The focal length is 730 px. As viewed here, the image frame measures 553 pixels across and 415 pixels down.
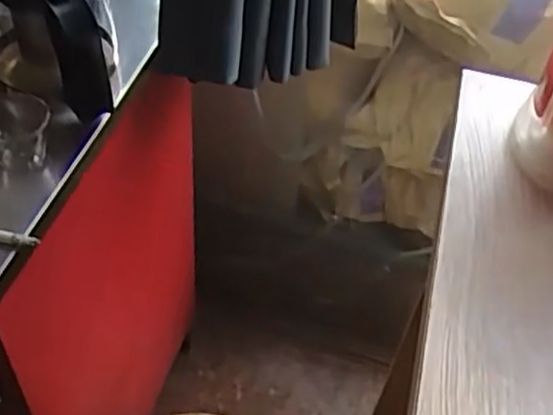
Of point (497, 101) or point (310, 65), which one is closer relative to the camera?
point (497, 101)

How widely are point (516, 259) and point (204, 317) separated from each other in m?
0.853

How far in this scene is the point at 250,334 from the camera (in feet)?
4.193

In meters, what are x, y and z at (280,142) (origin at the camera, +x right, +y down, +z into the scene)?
(0.007, -0.100, 1.130)

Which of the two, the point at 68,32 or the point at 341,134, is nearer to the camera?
the point at 68,32

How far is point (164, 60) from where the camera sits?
700mm

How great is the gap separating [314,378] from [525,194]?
0.803m

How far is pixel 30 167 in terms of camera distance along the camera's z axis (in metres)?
0.571

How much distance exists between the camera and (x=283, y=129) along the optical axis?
3.562ft

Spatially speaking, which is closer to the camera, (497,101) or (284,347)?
(497,101)

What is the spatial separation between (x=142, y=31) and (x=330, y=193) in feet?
2.234

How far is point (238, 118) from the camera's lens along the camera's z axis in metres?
1.013

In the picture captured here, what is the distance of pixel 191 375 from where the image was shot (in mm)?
1228

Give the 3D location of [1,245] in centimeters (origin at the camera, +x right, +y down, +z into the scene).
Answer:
(-19.5, 2.7, 51.5)

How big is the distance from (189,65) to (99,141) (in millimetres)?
131

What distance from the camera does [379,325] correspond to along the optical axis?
4.180 feet

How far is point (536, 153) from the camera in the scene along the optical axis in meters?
0.528

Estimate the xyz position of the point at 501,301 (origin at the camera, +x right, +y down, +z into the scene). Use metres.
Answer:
(0.143, 0.060, 0.468)

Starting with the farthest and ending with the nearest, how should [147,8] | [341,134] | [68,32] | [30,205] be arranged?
[341,134] > [147,8] > [30,205] > [68,32]

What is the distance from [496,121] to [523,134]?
1.03 inches

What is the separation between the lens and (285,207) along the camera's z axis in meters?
1.373

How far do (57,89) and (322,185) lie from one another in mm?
791

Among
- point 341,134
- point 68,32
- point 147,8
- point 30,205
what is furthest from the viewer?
point 341,134
